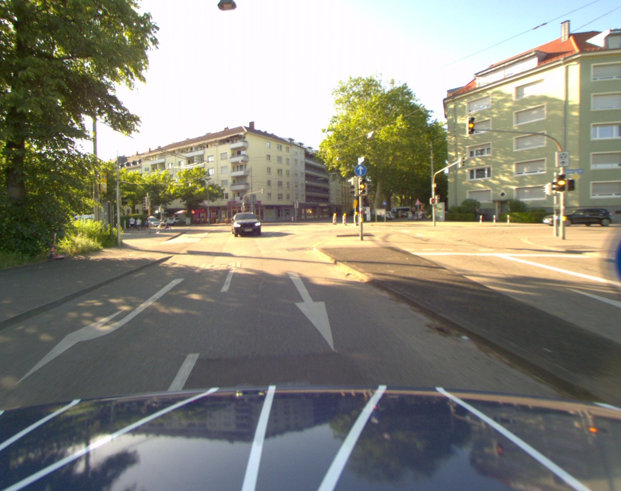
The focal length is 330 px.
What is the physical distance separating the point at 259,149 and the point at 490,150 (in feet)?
130

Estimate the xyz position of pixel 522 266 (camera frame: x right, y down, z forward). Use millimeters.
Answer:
(4825, 450, 8295)

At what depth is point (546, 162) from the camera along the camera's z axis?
38.6m

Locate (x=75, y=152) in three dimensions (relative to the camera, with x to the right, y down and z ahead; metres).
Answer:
(-10.58, -4.10, 13.18)

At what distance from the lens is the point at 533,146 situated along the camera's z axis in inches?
1526

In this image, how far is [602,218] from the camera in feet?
88.7

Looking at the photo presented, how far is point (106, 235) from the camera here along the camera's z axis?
17817 millimetres

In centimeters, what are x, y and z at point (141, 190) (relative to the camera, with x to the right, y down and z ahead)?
(-3596, -1150, 6421)

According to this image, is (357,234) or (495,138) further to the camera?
(495,138)

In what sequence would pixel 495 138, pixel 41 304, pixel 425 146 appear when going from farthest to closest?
1. pixel 425 146
2. pixel 495 138
3. pixel 41 304

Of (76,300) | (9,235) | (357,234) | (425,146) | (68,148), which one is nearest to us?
(76,300)

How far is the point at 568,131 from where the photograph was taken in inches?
1420

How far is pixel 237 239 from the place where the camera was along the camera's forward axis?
2164 cm

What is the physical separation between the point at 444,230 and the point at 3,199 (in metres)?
20.1

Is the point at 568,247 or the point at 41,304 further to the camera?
the point at 568,247

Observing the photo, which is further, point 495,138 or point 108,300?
point 495,138

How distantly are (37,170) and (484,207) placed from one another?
4388 cm

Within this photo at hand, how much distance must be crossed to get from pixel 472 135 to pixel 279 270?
4303cm

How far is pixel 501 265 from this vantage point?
8565 mm

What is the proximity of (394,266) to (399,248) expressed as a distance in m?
3.04

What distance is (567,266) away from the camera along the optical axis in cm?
844

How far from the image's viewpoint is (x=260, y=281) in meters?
8.15

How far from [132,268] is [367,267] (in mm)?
7759
